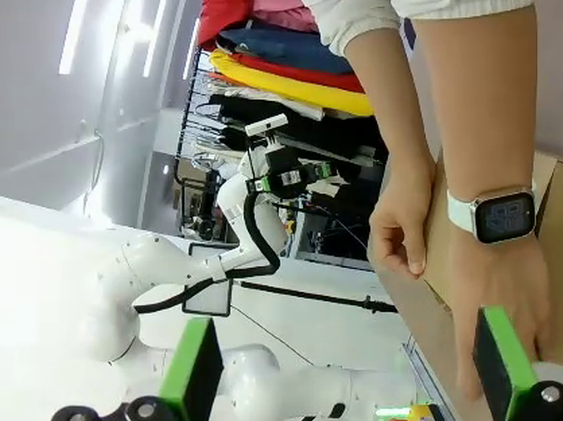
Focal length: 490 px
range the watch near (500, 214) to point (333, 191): 186 centimetres
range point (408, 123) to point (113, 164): 476 centimetres
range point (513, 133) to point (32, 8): 293 centimetres
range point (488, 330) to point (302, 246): 328 centimetres
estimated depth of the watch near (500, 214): 32 centimetres
